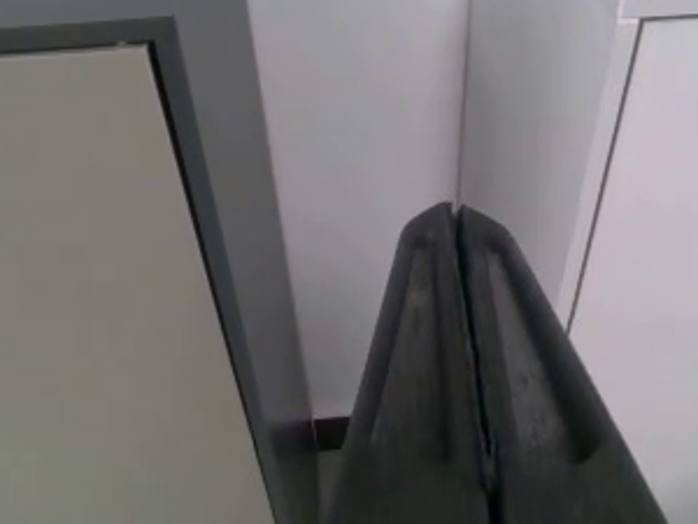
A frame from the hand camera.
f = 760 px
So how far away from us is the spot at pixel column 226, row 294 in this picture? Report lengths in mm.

376mm

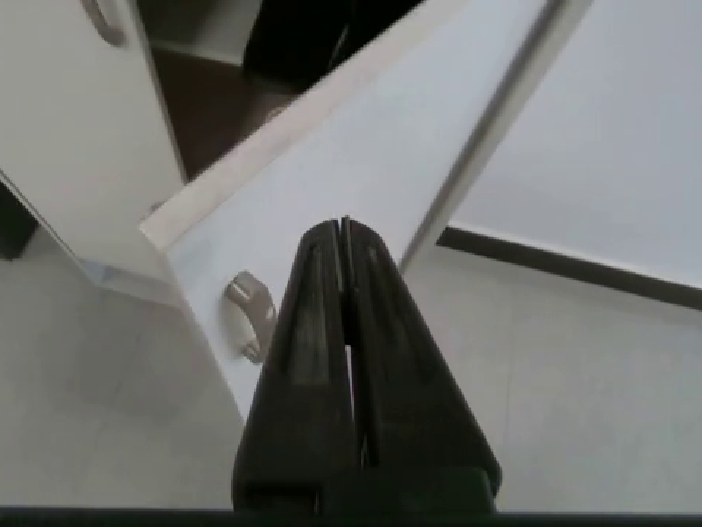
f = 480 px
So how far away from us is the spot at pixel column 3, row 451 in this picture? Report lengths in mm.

783mm

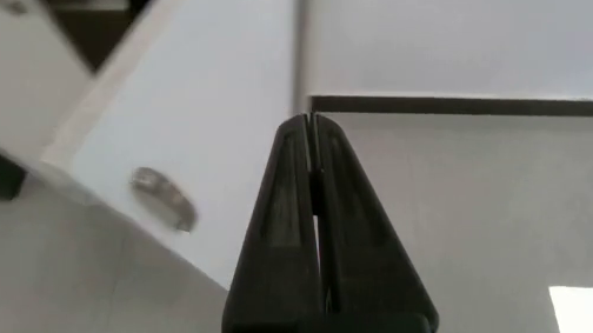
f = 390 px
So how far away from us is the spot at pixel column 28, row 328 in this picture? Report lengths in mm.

856mm

